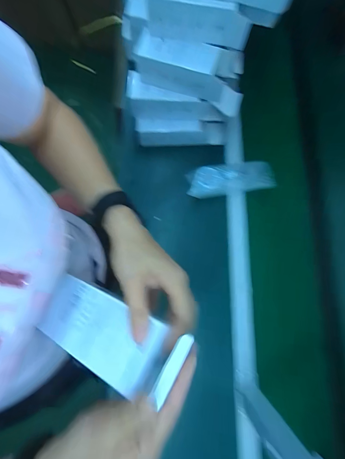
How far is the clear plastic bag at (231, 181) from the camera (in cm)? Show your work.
Edges: (189, 184), (273, 172)
True size ≈ 21.7 cm
Size in pixels = √((273 − 189)² + (184 − 172)²) = 85 px
Focal length ≈ 230 px
Depth = focal length × true size ÷ size in pixels = 230 × 21.7 ÷ 85 = 58.7 cm
